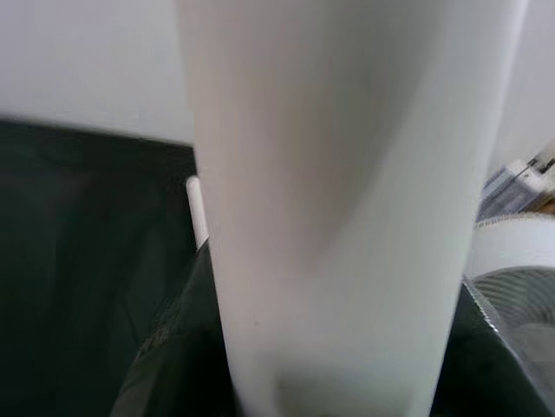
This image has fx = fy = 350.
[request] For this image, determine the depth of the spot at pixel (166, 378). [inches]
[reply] around 2.2 in
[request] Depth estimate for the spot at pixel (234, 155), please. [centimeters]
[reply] around 5.2 cm
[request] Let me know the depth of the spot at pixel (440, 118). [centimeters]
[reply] around 4.5 cm
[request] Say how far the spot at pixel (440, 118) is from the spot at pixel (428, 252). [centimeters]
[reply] around 2.1 cm
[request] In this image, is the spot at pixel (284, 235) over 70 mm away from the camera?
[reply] no
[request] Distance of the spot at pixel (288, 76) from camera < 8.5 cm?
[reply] yes
